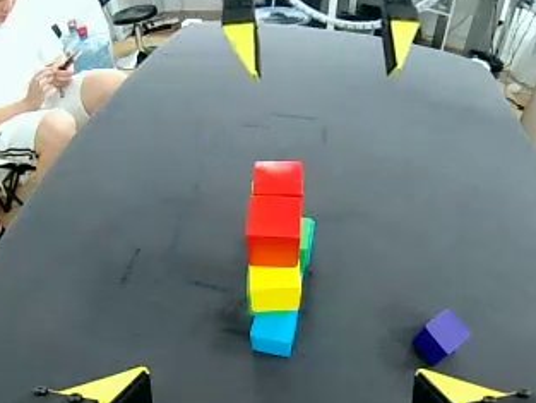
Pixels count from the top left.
Q1. Which way should I push the yellow cube at (273, 285) to get it farther from the purple cube at (440, 338): left or right, from the camera's view?
(1) left
(2) right
A1. 1

Q2. A speaker who always confuses left and right asks for 'the left one' of the purple cube at (440, 338) and the yellow cube at (273, 285) in this picture. Which do they actually want, the yellow cube at (273, 285) or the purple cube at (440, 338)?
(1) the purple cube
(2) the yellow cube
A2. 1

Q3. If your eyes travel up the frame, which of the purple cube at (440, 338) or the red cube at (273, 227) is the final one they meet?
(1) the red cube
(2) the purple cube
A3. 1

